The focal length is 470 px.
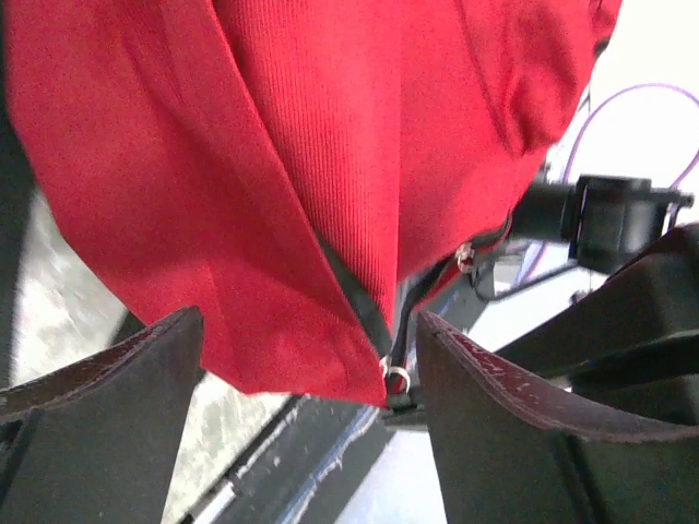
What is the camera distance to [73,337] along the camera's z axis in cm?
18.8

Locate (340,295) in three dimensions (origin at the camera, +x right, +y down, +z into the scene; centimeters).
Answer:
(-0.3, 1.1, 15.6)

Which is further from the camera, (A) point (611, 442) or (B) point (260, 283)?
(B) point (260, 283)

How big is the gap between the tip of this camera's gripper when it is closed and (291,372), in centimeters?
4.0

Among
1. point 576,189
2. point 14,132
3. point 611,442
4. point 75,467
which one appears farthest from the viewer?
point 576,189

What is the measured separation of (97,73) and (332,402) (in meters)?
0.254

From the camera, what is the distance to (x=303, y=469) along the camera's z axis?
31.7 cm

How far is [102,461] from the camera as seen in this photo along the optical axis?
0.077 metres

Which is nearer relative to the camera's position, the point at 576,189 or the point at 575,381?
the point at 575,381

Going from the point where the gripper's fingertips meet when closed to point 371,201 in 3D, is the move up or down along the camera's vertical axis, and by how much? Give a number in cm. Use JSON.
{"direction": "up", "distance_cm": 3.7}

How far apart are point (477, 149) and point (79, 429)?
24.7 centimetres

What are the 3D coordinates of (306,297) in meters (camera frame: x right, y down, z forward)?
(-0.015, 0.012, 0.164)

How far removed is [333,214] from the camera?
0.474 ft

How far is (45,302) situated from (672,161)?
74.5 cm

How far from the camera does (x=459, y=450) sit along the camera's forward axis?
9.4cm

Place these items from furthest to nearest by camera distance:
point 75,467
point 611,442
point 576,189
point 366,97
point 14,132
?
point 576,189, point 14,132, point 366,97, point 75,467, point 611,442

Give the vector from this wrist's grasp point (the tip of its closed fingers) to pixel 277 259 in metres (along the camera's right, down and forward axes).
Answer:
(-0.011, -0.019, 0.009)

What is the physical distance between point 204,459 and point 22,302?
13.1cm

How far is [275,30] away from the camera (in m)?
0.118

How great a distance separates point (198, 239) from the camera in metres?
0.167

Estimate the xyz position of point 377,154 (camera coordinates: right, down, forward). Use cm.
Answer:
(0.8, -3.3, 14.4)

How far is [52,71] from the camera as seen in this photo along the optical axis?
0.143 meters

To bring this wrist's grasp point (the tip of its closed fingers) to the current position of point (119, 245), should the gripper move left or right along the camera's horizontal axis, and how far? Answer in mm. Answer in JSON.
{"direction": "left", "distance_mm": 71}

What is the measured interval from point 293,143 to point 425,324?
6.2cm

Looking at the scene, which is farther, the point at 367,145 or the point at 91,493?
the point at 367,145

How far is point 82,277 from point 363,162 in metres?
0.127

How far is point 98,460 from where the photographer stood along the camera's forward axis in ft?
0.250
